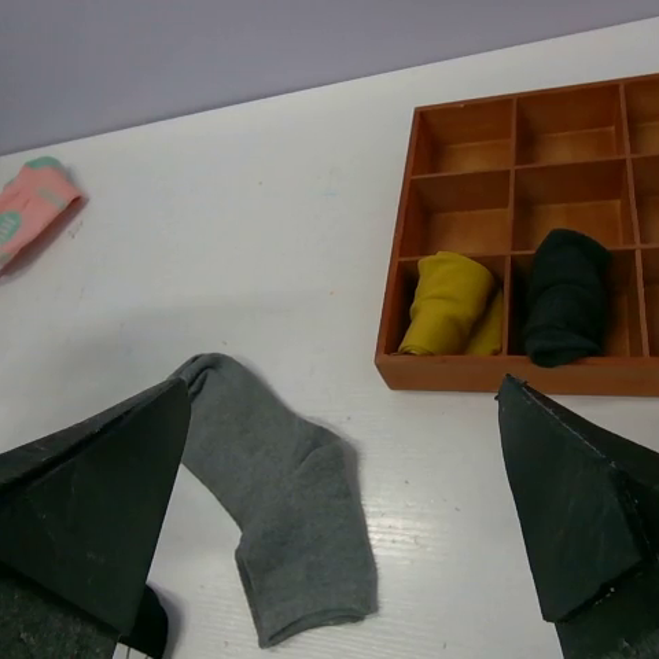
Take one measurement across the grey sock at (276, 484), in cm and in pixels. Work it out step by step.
Real size ≈ 22.4 cm
Opposite edges: (222, 354), (335, 624)
Apparent size = √((335 - 222)² + (624 - 354)²) = 293 px
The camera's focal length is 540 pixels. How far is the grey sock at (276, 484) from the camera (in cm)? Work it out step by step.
Distance = focal length × real size / apparent size = 540 × 22.4 / 293 = 41.3 cm
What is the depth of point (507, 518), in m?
0.34
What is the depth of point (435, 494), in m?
0.37
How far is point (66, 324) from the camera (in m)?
0.56
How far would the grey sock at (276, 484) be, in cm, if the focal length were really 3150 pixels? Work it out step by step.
Distance = focal length × real size / apparent size = 3150 × 22.4 / 293 = 240.8 cm
